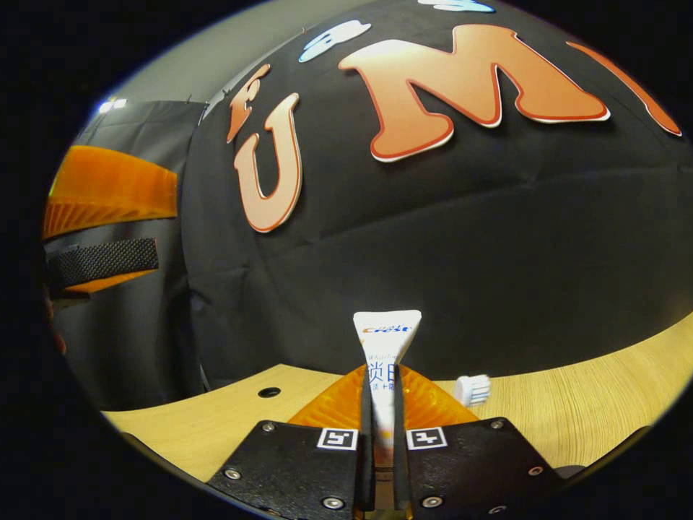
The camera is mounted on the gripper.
The range from the camera to the white toothpaste tube at (385, 343) is 13.8cm.
Between the point at (305, 257) and the white toothpaste tube at (385, 343), the distance is 29.7cm.
In this image, the depth of the point at (546, 258) is roughly 18.9cm.
The depth of the point at (305, 257) is 41.1cm.
Measured from the camera, the point at (378, 226) is 31.2cm away.
The depth of the point at (294, 374) is 48.6cm.
